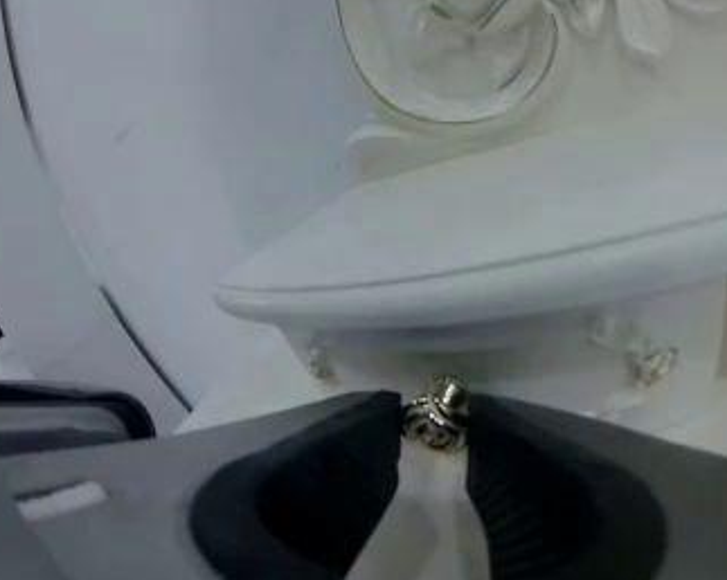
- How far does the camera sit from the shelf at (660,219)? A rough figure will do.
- 2 inches
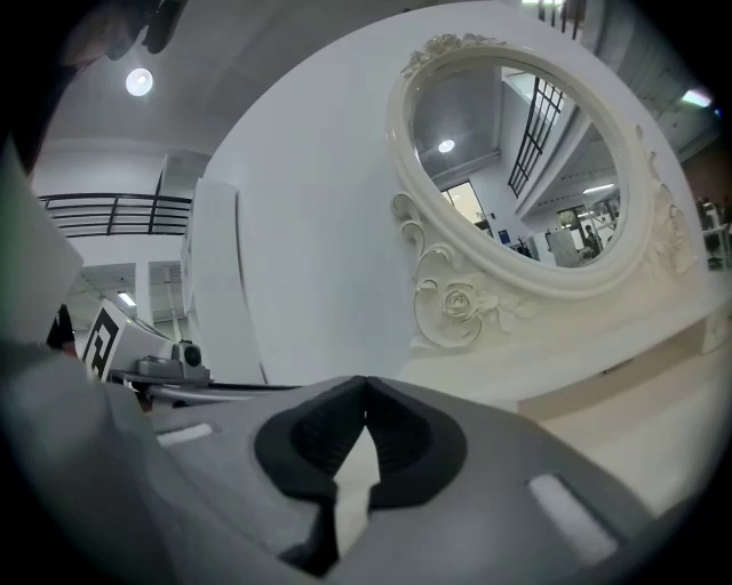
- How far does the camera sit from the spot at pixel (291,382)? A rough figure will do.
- 25 inches
